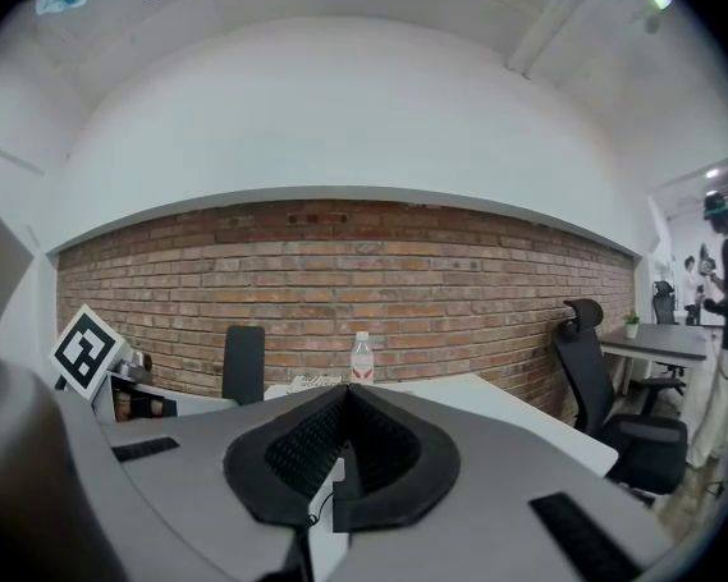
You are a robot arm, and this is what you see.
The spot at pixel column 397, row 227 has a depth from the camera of 73 cm.
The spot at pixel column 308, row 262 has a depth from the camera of 69 cm.
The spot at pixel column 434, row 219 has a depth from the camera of 75 cm.
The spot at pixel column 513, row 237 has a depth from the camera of 80 cm.
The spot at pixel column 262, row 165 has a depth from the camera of 53 cm.
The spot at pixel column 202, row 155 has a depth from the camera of 50 cm.
